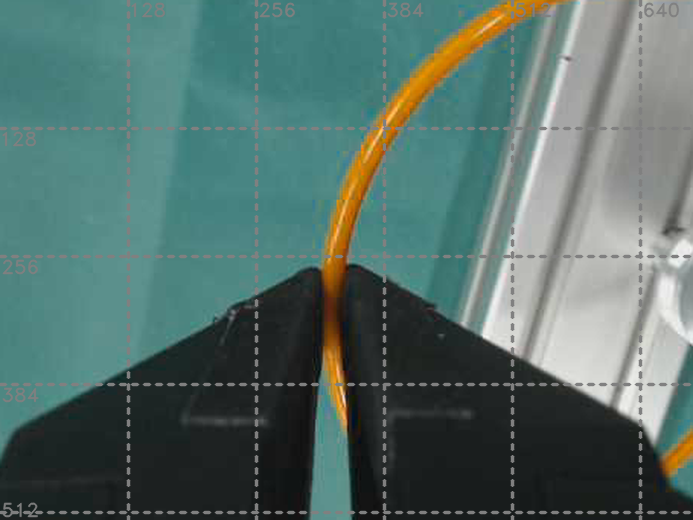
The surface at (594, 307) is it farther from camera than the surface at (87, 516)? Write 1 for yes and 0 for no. 1
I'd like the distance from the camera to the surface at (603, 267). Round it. The scene depth at the surface at (603, 267) is 0.26 m.
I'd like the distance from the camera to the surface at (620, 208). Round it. In camera coordinates, the surface at (620, 208) has a depth of 0.26 m.
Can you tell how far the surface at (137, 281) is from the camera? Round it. Looking through the camera, the surface at (137, 281) is about 0.28 m away.
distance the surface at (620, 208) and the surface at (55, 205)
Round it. The actual distance between the surface at (620, 208) and the surface at (55, 205) is close to 0.15 m.
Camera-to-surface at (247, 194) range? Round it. The distance from the camera to the surface at (247, 194) is 0.28 m.
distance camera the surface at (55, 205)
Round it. The distance from the camera to the surface at (55, 205) is 0.27 m.
